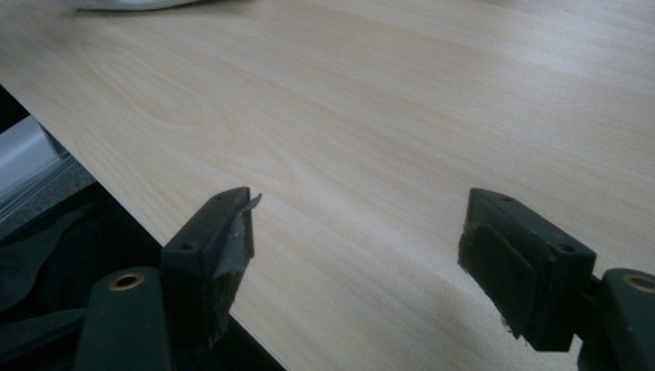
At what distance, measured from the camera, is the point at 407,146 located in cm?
16.5

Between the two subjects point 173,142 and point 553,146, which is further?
point 173,142

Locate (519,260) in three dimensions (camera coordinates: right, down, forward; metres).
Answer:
(0.042, 0.016, 0.073)

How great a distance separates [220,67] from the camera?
227mm

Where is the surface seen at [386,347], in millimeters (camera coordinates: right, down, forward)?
(21, 57, 118)

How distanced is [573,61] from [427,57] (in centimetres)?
7.5

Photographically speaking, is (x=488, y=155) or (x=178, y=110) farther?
(x=178, y=110)

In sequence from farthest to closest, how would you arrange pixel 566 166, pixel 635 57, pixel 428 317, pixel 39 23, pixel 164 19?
1. pixel 39 23
2. pixel 164 19
3. pixel 635 57
4. pixel 566 166
5. pixel 428 317

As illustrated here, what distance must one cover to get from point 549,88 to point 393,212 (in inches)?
4.15

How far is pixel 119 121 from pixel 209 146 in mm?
75

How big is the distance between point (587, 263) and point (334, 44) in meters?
0.19

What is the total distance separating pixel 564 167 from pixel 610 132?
30 millimetres

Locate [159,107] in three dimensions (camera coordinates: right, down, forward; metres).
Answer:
(-0.107, -0.050, 0.215)

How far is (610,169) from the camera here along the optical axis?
0.14m

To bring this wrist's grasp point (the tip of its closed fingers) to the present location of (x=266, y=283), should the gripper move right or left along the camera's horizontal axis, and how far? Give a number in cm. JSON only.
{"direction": "left", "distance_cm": 3.4}

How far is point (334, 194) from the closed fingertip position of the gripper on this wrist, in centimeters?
4.5

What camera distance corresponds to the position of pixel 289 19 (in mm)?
244

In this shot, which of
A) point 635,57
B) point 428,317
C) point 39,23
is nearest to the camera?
point 428,317

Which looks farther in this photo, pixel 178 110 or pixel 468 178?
pixel 178 110

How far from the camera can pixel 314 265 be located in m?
0.14

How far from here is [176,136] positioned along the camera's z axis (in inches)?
7.77

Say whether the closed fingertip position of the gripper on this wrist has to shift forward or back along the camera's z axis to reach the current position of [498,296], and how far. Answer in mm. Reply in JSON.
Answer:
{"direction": "back", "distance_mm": 31}

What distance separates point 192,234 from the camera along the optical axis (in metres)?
0.07

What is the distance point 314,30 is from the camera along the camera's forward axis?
23.2 centimetres

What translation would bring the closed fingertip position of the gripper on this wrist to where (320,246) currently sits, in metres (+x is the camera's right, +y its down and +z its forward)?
(-0.012, 0.020, 0.031)

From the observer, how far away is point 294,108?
0.19 meters

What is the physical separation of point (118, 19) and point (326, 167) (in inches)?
10.27
